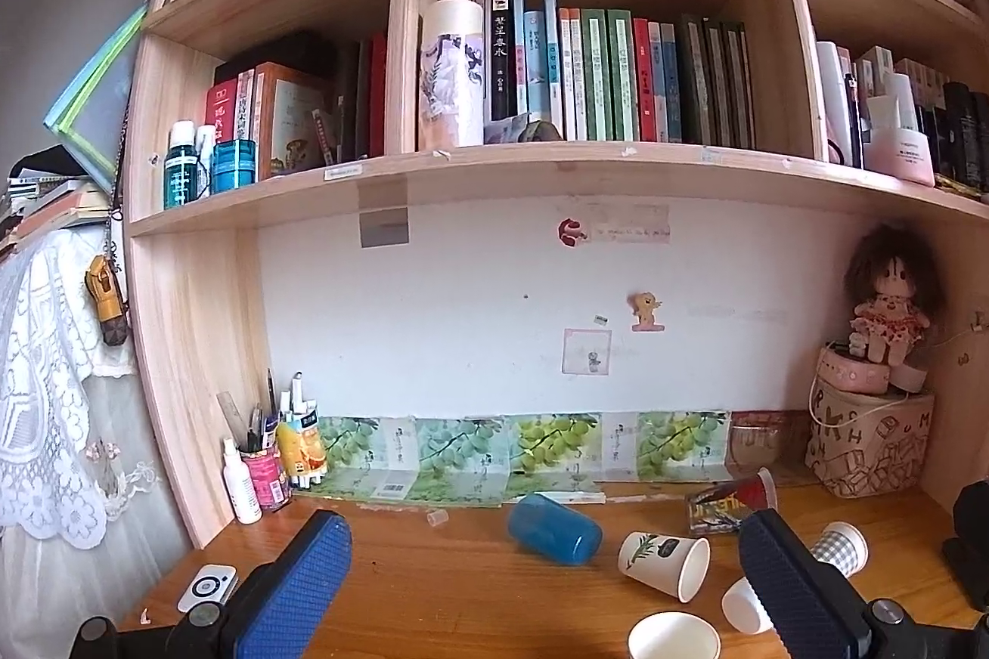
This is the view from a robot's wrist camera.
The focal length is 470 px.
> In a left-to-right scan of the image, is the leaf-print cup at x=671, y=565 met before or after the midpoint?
after
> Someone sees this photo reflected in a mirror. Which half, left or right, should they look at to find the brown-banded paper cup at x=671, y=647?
left
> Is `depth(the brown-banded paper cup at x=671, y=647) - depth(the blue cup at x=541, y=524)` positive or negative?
negative
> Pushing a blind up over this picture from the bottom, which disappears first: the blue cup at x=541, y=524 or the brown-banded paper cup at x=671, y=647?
the brown-banded paper cup
